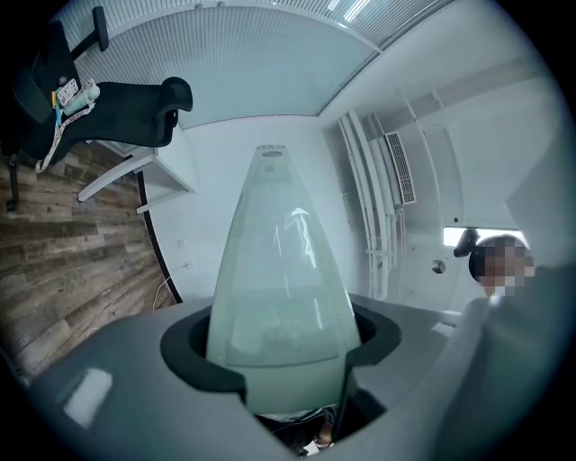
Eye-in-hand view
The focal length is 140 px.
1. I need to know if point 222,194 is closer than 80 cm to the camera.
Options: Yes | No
No
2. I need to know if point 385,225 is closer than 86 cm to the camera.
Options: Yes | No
No
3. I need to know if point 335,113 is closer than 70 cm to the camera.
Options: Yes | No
No
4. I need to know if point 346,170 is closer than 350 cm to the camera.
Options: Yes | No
Yes
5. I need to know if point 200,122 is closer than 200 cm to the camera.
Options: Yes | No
Yes
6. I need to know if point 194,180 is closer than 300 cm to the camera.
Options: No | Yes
Yes
